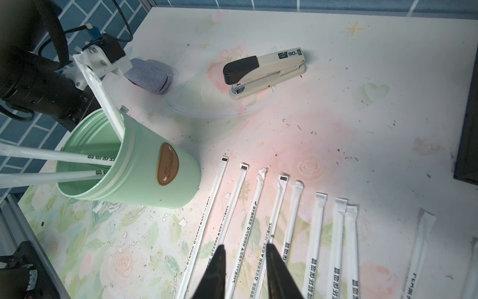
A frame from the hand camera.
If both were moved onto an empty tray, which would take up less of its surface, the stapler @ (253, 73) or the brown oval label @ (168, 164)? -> the brown oval label
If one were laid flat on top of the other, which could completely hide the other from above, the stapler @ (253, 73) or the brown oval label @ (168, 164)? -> the stapler
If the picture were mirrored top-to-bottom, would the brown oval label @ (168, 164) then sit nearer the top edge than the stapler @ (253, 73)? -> yes
